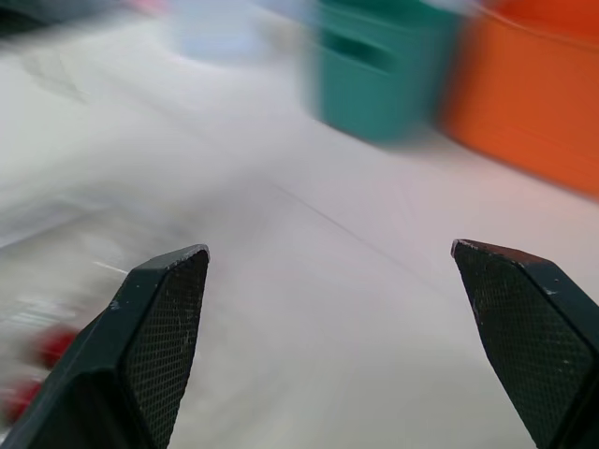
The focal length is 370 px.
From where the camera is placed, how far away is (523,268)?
72mm

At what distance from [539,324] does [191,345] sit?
0.237 feet

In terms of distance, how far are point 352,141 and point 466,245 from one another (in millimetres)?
367

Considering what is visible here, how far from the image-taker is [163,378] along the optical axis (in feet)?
0.222

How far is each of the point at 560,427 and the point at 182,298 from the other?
2.93 inches

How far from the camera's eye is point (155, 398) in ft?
0.212

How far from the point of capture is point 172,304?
0.073 m

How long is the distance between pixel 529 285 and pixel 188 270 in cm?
7.2

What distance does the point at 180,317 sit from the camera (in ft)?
0.253

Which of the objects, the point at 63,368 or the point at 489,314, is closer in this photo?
the point at 63,368

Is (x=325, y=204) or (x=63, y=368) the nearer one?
(x=63, y=368)

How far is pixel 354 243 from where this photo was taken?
0.338m

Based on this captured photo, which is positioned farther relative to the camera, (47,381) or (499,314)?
(499,314)

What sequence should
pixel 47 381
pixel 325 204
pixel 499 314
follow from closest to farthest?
pixel 47 381 < pixel 499 314 < pixel 325 204

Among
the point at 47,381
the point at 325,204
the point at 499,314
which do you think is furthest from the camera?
the point at 325,204

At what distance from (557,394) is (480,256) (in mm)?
34

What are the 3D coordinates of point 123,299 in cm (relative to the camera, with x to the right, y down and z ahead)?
(-3.2, 1.4, 6.6)

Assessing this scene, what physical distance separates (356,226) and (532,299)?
285mm

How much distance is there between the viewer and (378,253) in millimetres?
330

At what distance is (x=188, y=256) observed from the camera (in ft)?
0.285

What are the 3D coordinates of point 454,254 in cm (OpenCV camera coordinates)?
(4.4, 0.8, 10.5)

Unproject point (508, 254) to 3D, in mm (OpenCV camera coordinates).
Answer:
(46, 7, 80)

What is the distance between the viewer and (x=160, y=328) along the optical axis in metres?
0.067
